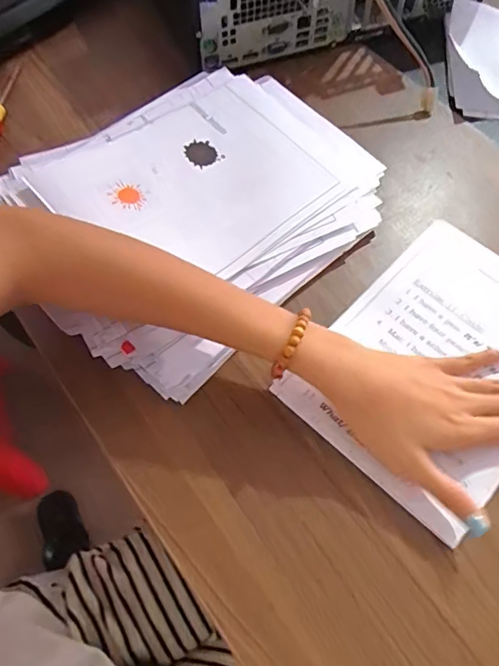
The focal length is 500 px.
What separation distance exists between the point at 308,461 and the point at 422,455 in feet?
0.239

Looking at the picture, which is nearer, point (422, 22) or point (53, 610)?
point (53, 610)

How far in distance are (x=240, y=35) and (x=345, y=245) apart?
9.36 inches

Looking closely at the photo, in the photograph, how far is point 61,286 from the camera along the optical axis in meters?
0.287

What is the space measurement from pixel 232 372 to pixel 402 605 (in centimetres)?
17.7

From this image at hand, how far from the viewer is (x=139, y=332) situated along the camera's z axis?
0.337m

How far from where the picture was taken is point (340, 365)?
289 millimetres

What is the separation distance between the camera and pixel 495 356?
1.121 feet

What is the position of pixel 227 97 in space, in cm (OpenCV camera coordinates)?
(-1.8, -20.1, 43.8)

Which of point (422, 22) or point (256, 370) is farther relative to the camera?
point (422, 22)

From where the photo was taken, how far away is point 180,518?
0.306m

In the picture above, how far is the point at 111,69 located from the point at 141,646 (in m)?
0.578

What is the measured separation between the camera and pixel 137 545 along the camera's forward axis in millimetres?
507

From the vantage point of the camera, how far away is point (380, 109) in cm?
48.1

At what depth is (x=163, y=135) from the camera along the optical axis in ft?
1.370

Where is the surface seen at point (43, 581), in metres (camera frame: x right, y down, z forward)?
(-0.192, 0.233, 0.480)

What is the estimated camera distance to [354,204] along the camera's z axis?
39.4 cm

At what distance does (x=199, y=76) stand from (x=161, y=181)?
0.418 feet

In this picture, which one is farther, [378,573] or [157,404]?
[157,404]

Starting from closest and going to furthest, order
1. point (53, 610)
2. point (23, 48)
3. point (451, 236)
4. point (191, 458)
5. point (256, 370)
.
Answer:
point (191, 458) → point (256, 370) → point (451, 236) → point (53, 610) → point (23, 48)

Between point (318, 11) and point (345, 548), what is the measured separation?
0.476 metres

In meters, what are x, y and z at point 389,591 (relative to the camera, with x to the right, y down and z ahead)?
(0.081, 0.149, 0.281)

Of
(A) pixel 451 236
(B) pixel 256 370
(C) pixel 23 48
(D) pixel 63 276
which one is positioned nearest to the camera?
(D) pixel 63 276
